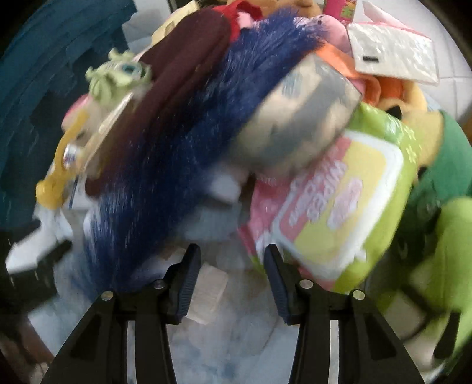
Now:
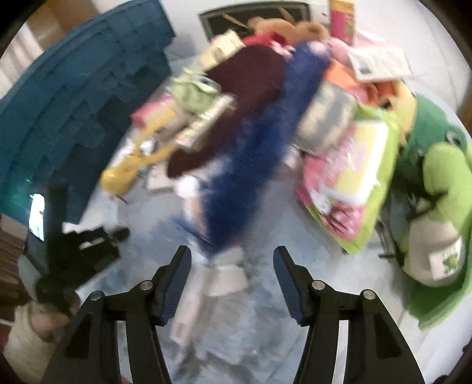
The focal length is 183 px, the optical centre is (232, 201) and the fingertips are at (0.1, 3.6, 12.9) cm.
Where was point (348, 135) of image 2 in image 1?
[333, 154]
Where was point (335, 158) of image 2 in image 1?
[305, 190]
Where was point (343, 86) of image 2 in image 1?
[338, 69]
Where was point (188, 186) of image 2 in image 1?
[90, 214]
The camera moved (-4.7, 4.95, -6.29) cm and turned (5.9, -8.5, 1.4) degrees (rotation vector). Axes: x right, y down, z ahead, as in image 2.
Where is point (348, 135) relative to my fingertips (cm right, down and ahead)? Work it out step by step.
In image 1: (333, 154)
Lens distortion: too large to triangulate
Depth by eye ≈ 15.4 cm
Right of the camera ≈ 12.2 cm
Down from the camera ≈ -7.0 cm
From the fingertips = (right, down, depth) - fingertips = (12.2, -7.0, 15.4) - (0.1, 3.6, 12.9) = (12.1, -10.6, 2.5) cm
Between the fingers? no
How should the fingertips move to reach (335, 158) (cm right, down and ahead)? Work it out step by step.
In image 1: (305, 190)
Lens distortion: too large to triangulate
Depth by eye ≈ 16.7 cm
Right of the camera ≈ 10.9 cm
Down from the camera ≈ -4.6 cm
From the fingertips = (right, down, depth) - fingertips = (10.9, -4.6, 16.7) - (0.1, 3.6, 12.9) = (10.8, -8.2, 3.8) cm
Between the fingers? no
